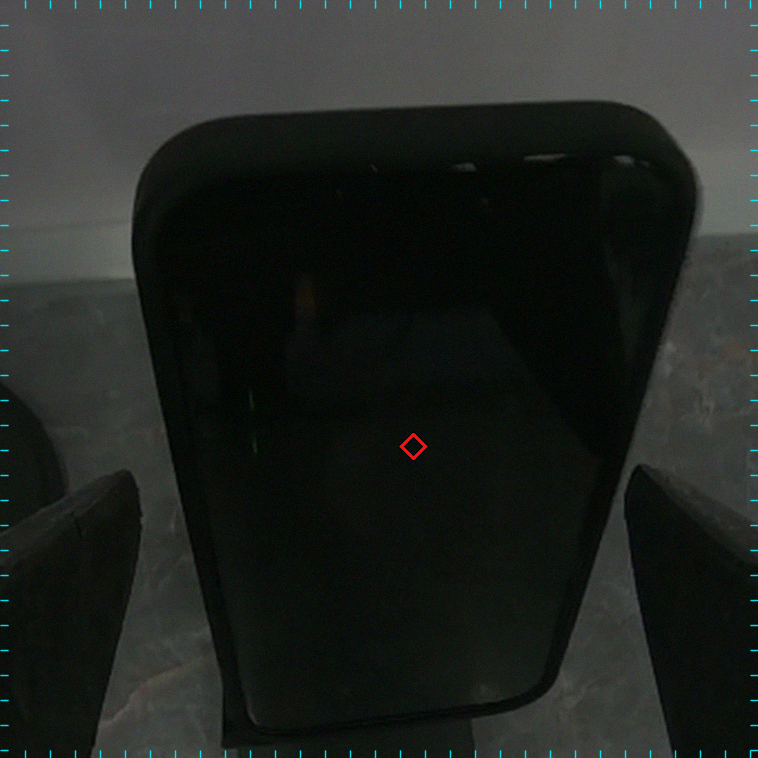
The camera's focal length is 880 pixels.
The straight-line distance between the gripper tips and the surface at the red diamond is 2.2 cm.
